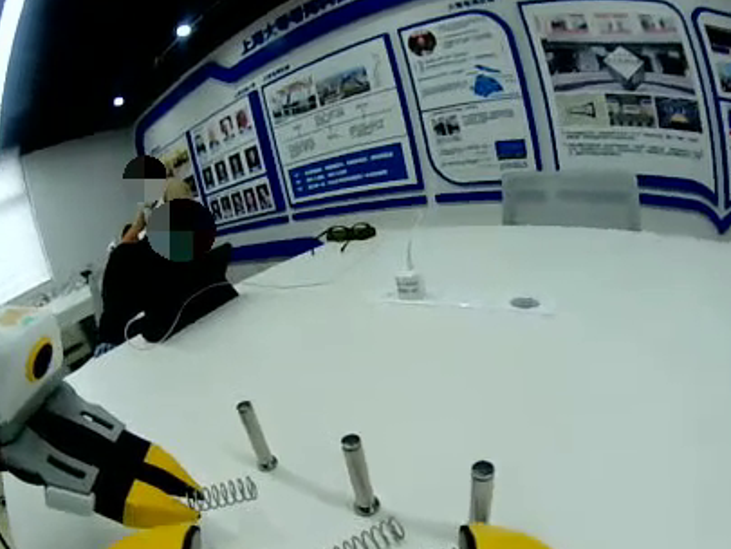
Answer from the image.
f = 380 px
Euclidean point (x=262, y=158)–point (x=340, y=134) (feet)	2.7
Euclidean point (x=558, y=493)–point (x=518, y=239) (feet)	2.4
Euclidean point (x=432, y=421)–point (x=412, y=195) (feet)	7.5
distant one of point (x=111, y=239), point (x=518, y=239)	point (x=111, y=239)
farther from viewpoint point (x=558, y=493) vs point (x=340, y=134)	point (x=340, y=134)
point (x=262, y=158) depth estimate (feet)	10.0
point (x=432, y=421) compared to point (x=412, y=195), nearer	point (x=432, y=421)
